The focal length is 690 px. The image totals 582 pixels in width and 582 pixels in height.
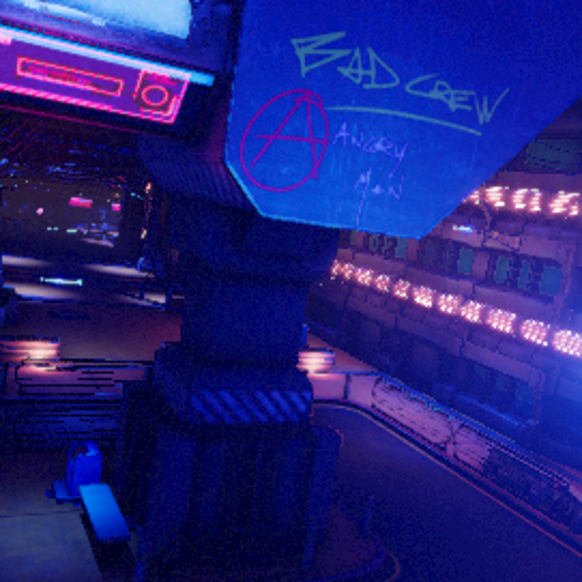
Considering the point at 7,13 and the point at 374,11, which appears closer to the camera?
the point at 7,13

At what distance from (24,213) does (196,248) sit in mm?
72348

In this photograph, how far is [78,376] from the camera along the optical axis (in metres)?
25.9

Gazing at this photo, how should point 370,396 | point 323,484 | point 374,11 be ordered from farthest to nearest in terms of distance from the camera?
1. point 370,396
2. point 323,484
3. point 374,11

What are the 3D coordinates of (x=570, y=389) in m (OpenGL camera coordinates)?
(9.89, -3.55, -23.65)

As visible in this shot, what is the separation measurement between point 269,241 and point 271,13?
472 cm

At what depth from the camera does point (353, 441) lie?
23.6 meters

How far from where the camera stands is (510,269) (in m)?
27.7

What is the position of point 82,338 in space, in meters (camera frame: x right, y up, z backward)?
(-9.46, -2.28, -31.82)

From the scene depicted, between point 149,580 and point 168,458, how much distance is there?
241 cm

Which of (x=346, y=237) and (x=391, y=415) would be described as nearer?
(x=391, y=415)

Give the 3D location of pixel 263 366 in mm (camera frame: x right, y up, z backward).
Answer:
(-591, -1708, -15108)

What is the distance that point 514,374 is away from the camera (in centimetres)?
2601

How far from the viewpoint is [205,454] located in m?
14.0

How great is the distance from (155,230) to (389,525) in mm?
43565

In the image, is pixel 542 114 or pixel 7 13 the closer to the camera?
pixel 7 13

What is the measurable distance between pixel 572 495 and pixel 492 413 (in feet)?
27.1

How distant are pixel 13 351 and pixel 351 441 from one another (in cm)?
1320

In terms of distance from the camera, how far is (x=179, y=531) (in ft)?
45.7

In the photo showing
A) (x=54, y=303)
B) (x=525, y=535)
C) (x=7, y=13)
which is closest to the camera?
(x=7, y=13)

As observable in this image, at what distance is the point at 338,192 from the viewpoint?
1148 cm

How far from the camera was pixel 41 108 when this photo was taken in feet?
34.8

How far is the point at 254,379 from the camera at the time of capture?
48.7 feet
